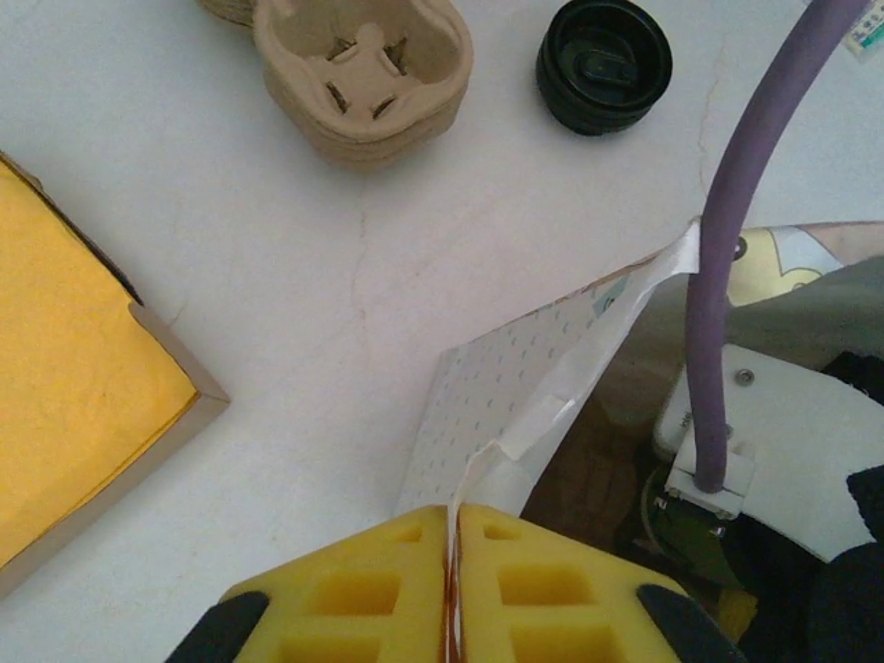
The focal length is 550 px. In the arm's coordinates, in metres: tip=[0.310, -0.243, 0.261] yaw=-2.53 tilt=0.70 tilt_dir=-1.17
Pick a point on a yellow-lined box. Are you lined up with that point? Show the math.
Yellow-lined box: at (69, 401)
Where the gripper would land if lowered vertically: (386, 480)
Error right in the picture ≈ -0.170 m
Error up in the picture ≈ 0.045 m
Picture right, in the arm's axes = (cos(yaw), sin(yaw)) = (cos(-2.53), sin(-2.53)) = (-0.819, -0.574)
Picture up, in the arm's axes = (-sin(yaw), cos(yaw)) = (0.574, -0.819)
Move = error right × picture right + error up × picture up = -0.170 × (-0.819, -0.574) + 0.045 × (0.574, -0.819) = (0.165, 0.061) m
Target = tip + move = (0.310, -0.243) + (0.165, 0.061) = (0.475, -0.182) m
Distance to move = √(0.165² + 0.061²) = 0.176 m
Lined up (within 0.02 m)? 0.176 ≥ 0.02, so no
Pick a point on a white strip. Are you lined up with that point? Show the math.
White strip: at (532, 421)
Where the gripper would land if lowered vertically: (386, 480)
Error right in the picture ≈ 0.017 m
Error up in the picture ≈ 0.020 m
Picture right, in the arm's axes = (cos(yaw), sin(yaw)) = (cos(-2.53), sin(-2.53)) = (-0.819, -0.574)
Picture up, in the arm's axes = (-sin(yaw), cos(yaw)) = (0.574, -0.819)
Move = error right × picture right + error up × picture up = 0.017 × (-0.819, -0.574) + 0.020 × (0.574, -0.819) = (-0.002, -0.026) m
Target = tip + move = (0.310, -0.243) + (-0.002, -0.026) = (0.308, -0.269) m
Distance to move = √((-0.002)² + (-0.026)²) = 0.026 m
Lined up (within 0.02 m)? 0.026 ≥ 0.02, so no
